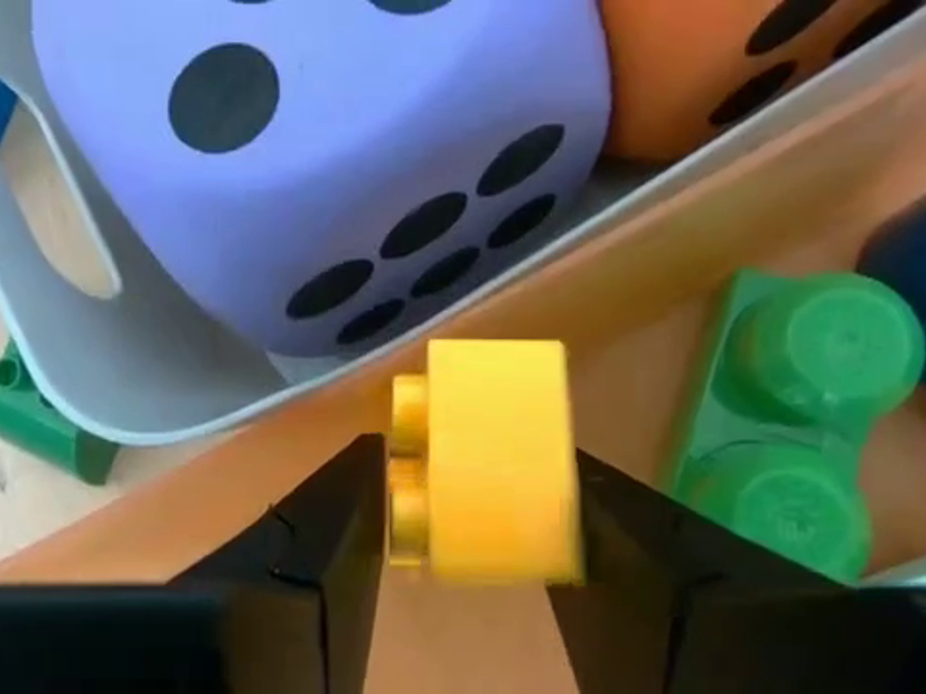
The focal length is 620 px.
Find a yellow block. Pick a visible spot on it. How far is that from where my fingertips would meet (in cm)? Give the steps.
Where the fingertips would meet: at (452, 457), depth ≈ 10.9 cm
Yellow block: at (481, 480), depth ≈ 7.7 cm
Forward = object depth - fingertip depth = 7.7 - 10.9 = -3.2 cm
Right of the fingertips ≈ 0.1 cm
Down from the fingertips ≈ -0.2 cm
Total distance = √(forward² + right² + down²) = √((-3.2)² + 0.1² + (-0.2)²) = 3.2 cm
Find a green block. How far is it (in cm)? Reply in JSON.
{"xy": [807, 369], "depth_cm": 10.6}
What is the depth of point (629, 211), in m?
0.096
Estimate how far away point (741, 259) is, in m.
0.136
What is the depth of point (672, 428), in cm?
13.9
